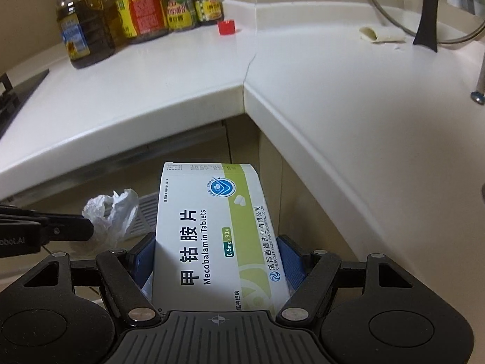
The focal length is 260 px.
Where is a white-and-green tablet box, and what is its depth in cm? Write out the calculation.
Location: (214, 232)
Edges: (156, 236), (275, 238)
Apparent span = √((275 − 156)² + (238 − 236)²) = 119 px
Real span ≈ 6.2 cm
Depth = focal length × real span ÷ apparent span = 260 × 6.2 ÷ 119 = 13.5 cm
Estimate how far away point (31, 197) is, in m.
0.306
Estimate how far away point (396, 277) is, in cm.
6.7
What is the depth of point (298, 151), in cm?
20.4
